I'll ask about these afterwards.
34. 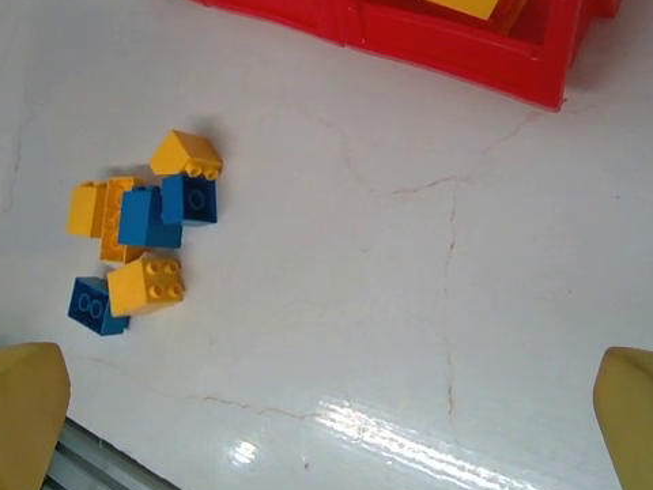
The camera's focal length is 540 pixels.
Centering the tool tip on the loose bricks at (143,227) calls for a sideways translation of 12.7cm to the left.
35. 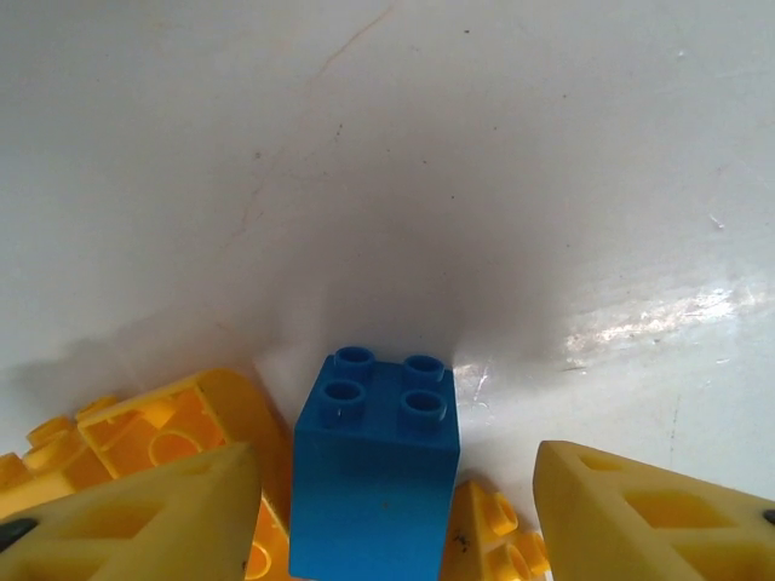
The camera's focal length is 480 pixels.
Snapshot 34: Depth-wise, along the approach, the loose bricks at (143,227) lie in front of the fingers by 24.1cm.
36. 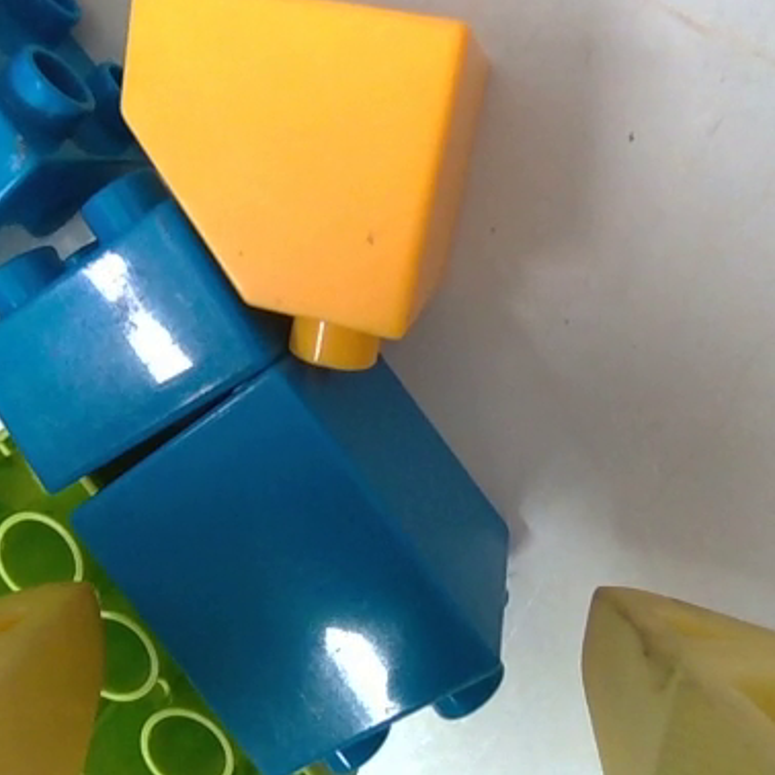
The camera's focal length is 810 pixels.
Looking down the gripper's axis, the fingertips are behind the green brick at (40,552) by 1.3cm.
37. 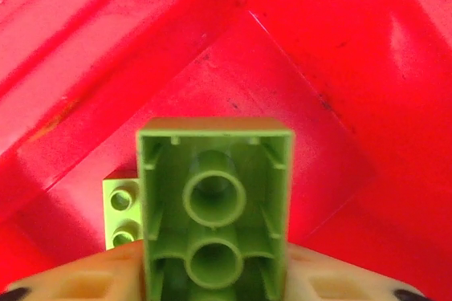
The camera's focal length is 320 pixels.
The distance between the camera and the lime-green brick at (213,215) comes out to 7.3cm.
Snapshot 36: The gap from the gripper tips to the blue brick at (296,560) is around 1.4cm.
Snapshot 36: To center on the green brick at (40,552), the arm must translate left.
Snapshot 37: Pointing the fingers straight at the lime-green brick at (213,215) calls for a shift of 0.0cm to the right and 2.4cm up.
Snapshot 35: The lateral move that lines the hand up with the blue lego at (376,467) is 0.4cm to the left.
